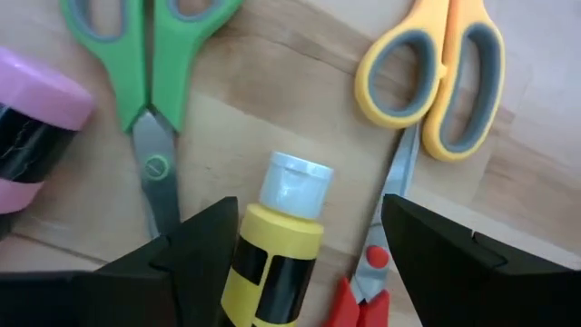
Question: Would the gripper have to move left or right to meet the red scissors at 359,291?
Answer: Right, no doubt.

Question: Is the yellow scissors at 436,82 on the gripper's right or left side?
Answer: Right, I think.

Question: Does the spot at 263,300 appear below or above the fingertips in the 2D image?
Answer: The spot at 263,300 appears below the fingertips in the 2D image.

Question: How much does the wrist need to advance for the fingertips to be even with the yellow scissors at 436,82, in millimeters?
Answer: It's 43 mm.

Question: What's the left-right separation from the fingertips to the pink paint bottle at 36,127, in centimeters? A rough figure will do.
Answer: Probably 10 cm left.

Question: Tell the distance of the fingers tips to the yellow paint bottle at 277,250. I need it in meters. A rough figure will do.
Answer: Around 0.02 m, I'd say.

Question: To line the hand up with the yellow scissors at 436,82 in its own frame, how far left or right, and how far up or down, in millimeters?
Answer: The gripper should go 57 mm right and 43 mm up.

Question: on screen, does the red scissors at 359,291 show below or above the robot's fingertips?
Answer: The red scissors at 359,291 appears below the robot's fingertips in the image.

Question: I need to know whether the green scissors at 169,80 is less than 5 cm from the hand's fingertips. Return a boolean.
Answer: False

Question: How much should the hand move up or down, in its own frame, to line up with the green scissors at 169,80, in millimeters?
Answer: In the gripper's frame, the vertical correction needed to align with the green scissors at 169,80 is 44 mm up.

